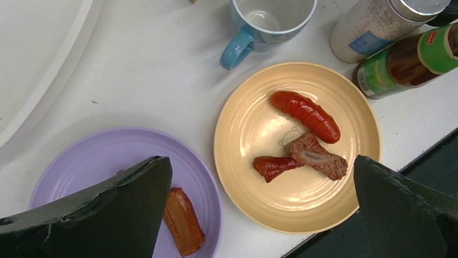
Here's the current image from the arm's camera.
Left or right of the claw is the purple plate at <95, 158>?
left

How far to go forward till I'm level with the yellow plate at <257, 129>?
around 0.159 m

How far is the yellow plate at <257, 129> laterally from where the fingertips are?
left: 0.007 m

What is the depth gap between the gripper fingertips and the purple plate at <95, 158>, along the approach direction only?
around 0.112 m

